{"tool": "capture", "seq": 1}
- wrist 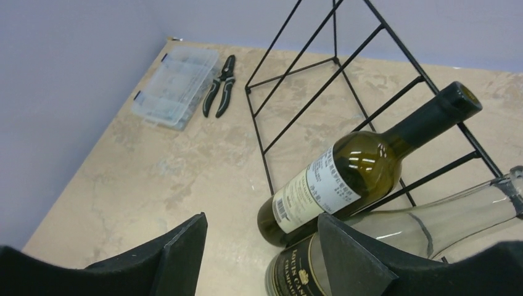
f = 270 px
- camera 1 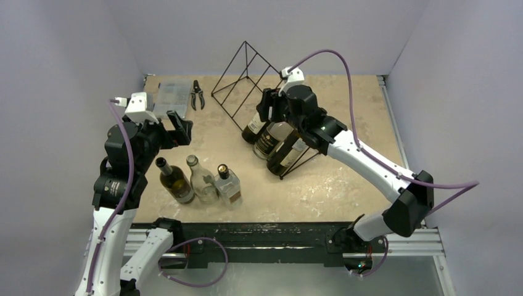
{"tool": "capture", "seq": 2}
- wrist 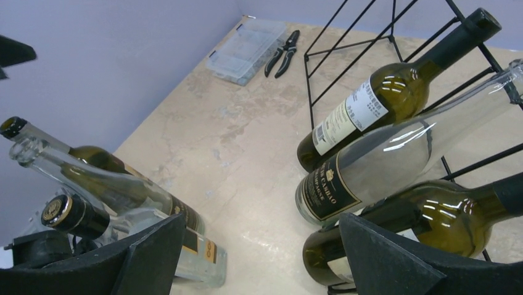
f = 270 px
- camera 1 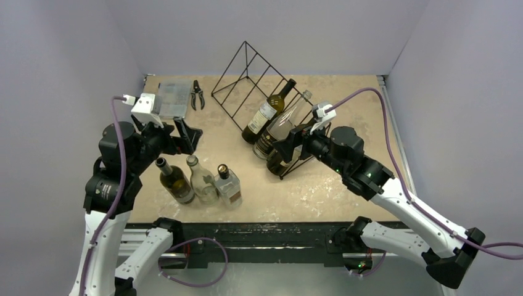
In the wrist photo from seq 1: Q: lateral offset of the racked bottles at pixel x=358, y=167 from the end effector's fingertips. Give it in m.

Right: 0.091 m.

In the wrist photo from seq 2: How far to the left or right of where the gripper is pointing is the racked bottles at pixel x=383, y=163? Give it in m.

Right: 0.130 m.

